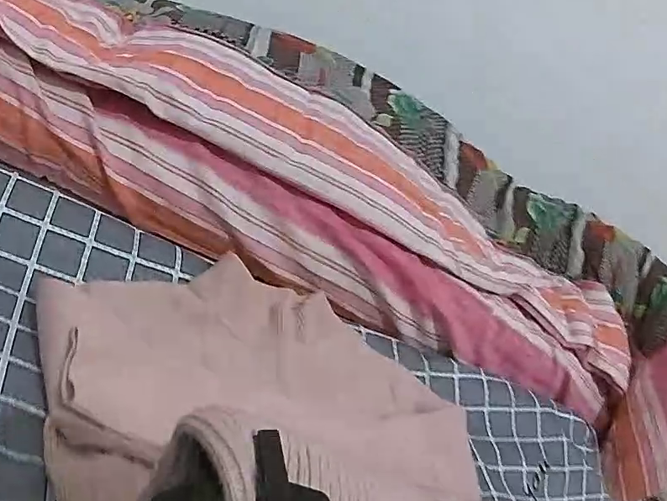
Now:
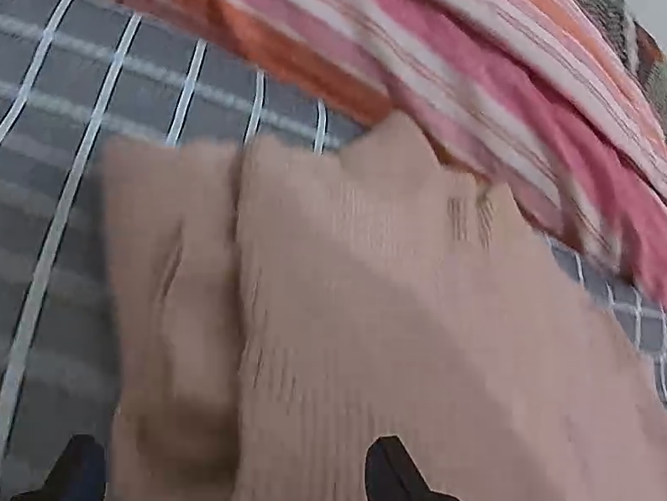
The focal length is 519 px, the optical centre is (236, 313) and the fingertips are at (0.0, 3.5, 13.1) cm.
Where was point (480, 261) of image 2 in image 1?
[297, 353]
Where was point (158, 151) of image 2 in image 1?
[69, 286]
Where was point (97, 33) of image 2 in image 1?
[31, 206]
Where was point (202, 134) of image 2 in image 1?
[97, 276]
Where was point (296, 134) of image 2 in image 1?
[160, 272]
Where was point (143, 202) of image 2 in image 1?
[60, 316]
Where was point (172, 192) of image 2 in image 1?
[75, 313]
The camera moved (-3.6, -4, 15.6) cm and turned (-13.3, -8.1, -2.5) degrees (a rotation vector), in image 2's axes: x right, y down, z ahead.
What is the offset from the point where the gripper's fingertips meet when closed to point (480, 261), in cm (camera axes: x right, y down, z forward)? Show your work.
In image 1: (297, 353)
Lens distortion: too large to triangulate
Depth by eye ≈ 30.3 cm
Right of the camera ≈ 15.5 cm
Down from the camera ≈ -3.4 cm
Offset = (right, down, depth) − fingertips = (15.5, -3.4, 30.3) − (0.0, 3.5, 13.1) = (15.5, -6.9, 17.2) cm
Between the fingers? no
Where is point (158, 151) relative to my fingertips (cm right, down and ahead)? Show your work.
In image 1: (69, 286)
Lens distortion: too large to triangulate
Depth by eye ≈ 19.9 cm
Right of the camera ≈ -3.1 cm
Down from the camera ≈ -6.5 cm
Offset = (right, down, depth) − fingertips = (-3.1, -6.5, 19.9) − (0.0, 3.5, 13.1) = (-3.1, -10.0, 6.8) cm
Between the fingers? no
